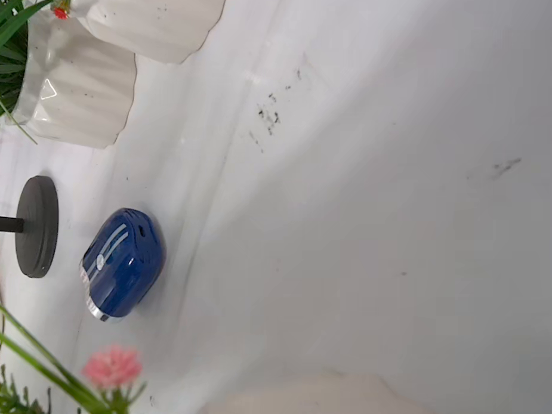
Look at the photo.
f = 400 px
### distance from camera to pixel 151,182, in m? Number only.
0.269

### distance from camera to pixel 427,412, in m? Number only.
0.143

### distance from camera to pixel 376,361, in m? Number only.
0.160

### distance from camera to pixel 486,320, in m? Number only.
0.141

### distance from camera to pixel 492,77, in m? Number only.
0.149

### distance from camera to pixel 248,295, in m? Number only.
0.202

